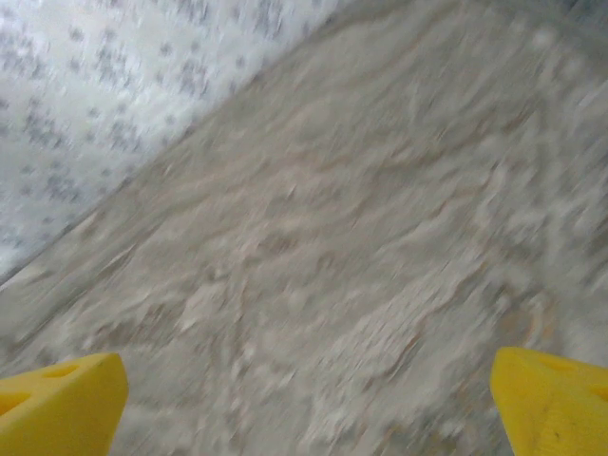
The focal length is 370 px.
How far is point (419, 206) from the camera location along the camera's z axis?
0.262m

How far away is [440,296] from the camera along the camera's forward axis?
226 mm

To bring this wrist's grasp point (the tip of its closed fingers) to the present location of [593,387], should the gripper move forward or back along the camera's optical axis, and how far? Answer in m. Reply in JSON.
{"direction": "back", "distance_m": 0.023}

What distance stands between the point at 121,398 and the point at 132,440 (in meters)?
0.247

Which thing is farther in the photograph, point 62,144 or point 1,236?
point 1,236

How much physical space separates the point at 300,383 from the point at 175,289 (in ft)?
0.532

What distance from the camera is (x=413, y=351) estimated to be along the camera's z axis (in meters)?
0.219

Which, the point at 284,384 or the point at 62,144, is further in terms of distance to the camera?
the point at 62,144

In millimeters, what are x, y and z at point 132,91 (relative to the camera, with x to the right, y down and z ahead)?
(-206, -163, 438)

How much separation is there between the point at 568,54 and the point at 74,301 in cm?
51.8

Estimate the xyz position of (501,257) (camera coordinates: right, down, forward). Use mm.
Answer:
(117, 18, 220)

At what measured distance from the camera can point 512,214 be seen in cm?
22.8

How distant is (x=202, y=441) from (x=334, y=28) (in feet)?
1.396

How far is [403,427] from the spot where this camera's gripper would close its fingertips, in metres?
0.143

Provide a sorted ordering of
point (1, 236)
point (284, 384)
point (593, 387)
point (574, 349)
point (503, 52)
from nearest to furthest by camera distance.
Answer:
point (593, 387)
point (574, 349)
point (284, 384)
point (503, 52)
point (1, 236)

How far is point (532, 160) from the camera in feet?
0.780

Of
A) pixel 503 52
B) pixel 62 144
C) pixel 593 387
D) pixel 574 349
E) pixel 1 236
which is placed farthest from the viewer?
pixel 1 236

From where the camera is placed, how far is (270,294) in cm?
28.9

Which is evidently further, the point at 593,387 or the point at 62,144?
the point at 62,144

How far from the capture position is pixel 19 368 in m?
0.409

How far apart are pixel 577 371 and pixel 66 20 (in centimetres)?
48.4

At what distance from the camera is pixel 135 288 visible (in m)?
0.375

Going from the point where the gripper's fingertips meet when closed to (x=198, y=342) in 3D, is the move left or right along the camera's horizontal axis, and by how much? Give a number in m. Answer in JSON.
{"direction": "left", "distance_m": 0.089}

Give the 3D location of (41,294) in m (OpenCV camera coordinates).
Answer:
(-0.332, 0.082, 0.461)

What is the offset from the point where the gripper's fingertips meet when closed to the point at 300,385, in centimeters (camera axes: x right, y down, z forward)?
(-0.4, 6.8, 15.0)

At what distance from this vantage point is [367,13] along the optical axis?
1.324 feet

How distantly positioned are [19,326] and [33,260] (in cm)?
10.3
